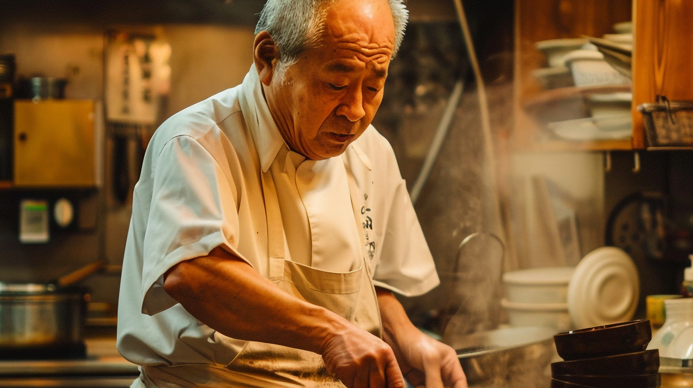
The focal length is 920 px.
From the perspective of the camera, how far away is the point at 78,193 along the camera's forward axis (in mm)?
4036

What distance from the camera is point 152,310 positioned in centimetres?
172

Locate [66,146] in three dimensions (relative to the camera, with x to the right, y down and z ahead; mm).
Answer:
(-1177, -201, 3862)

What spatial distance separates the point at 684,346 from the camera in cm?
246

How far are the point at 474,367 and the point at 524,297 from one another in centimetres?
58

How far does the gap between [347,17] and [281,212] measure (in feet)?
1.46

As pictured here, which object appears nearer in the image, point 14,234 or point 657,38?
point 657,38

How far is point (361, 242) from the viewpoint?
204 cm

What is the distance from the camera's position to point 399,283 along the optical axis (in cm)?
219

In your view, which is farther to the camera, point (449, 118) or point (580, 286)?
point (449, 118)

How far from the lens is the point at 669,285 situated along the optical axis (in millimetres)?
3397

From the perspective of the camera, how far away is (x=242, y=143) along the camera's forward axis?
1.88m

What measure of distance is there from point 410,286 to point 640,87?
1.09 metres

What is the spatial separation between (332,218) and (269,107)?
10.7 inches

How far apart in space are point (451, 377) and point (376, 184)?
473mm

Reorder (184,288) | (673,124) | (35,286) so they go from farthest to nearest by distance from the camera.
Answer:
(35,286) → (673,124) → (184,288)

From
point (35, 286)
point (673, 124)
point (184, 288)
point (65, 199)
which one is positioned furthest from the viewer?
point (65, 199)

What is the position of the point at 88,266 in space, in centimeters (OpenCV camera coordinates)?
(-107, 30, 381)

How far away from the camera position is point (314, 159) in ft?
6.27

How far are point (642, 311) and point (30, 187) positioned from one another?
247cm

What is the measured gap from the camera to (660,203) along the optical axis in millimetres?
3353

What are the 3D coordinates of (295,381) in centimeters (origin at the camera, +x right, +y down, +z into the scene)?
(-10, 38, 186)
